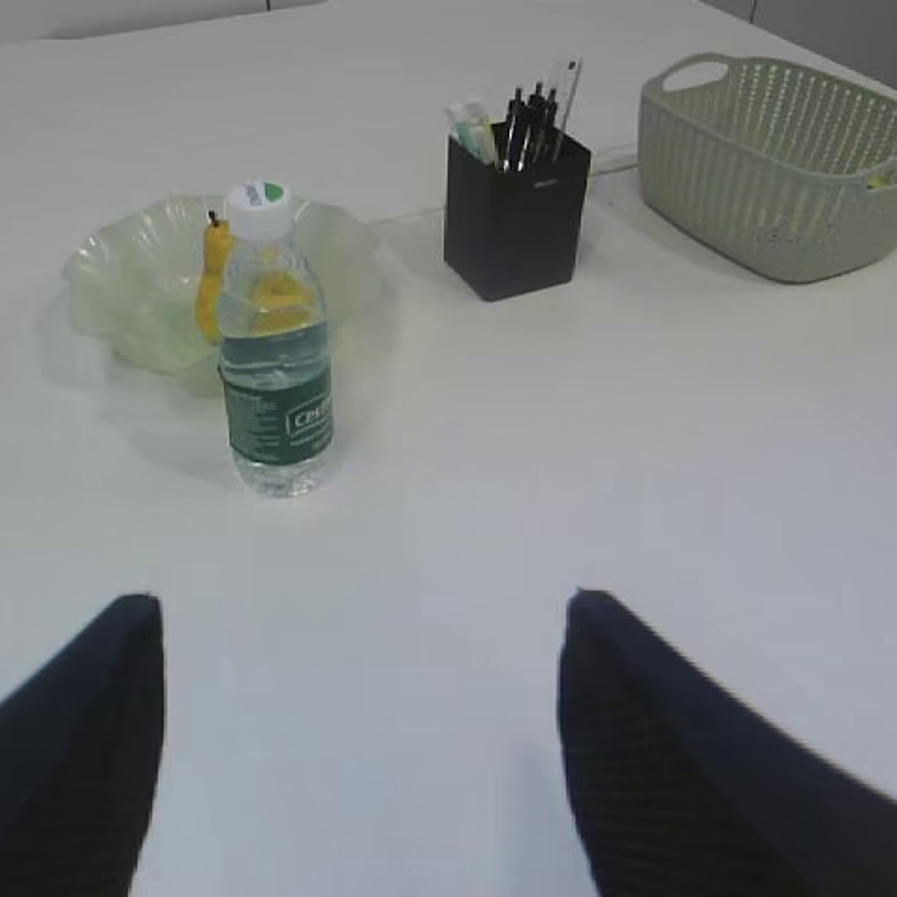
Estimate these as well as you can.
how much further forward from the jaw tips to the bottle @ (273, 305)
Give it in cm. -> 34.4 cm
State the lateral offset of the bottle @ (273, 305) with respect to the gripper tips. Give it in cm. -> left by 4.0 cm
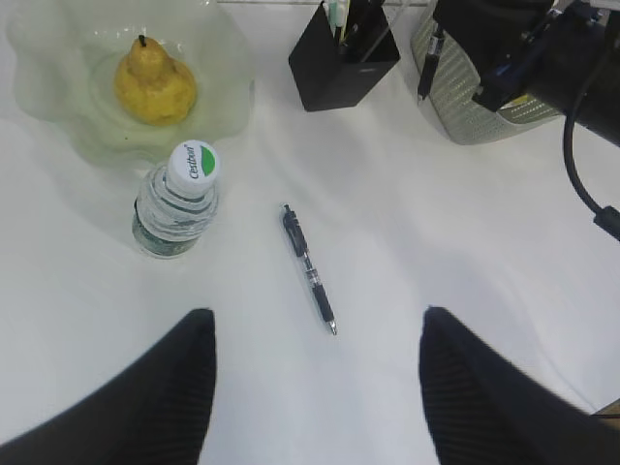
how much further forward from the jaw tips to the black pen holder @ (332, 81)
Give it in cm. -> 42.8 cm
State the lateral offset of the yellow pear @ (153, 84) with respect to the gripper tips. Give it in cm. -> left by 14.8 cm
